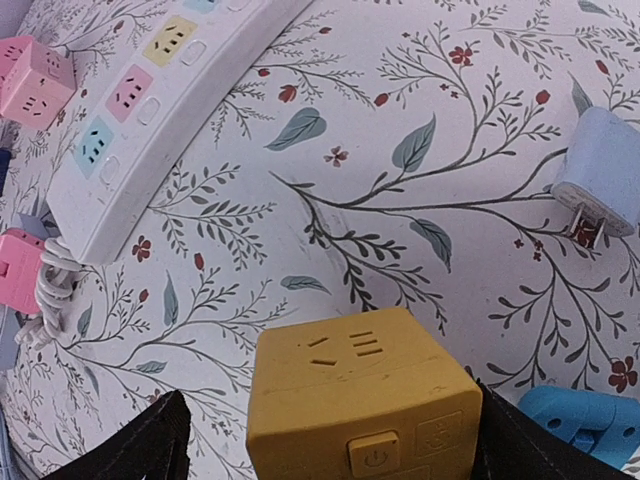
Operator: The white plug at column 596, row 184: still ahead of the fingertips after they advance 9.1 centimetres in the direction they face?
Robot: No.
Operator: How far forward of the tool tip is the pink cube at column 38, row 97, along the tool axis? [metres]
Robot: Close to 0.195 metres.
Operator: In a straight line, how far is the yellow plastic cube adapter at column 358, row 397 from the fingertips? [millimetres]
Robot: 25 millimetres from the fingertips.
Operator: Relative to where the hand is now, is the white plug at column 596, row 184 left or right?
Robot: Right, as far as I can tell.
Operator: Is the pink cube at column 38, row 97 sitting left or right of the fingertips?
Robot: The pink cube at column 38, row 97? left.
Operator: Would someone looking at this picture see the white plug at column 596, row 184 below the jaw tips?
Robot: No.
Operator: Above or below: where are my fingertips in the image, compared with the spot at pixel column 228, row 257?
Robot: In the image, the fingertips are below the spot at pixel column 228, row 257.
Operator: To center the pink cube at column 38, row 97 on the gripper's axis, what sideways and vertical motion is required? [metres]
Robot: Move the gripper 0.263 metres to the left and 0.111 metres up.
